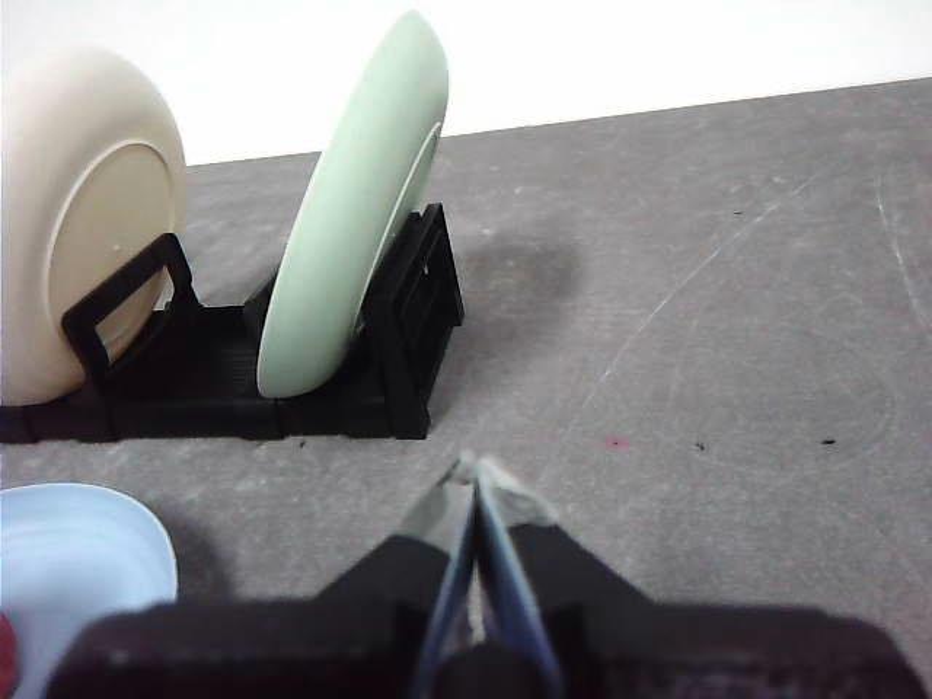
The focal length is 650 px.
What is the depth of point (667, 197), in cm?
52.1
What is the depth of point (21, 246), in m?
0.287
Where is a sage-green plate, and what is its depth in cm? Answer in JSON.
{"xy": [370, 174], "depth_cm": 24.7}
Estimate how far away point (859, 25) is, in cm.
64.3
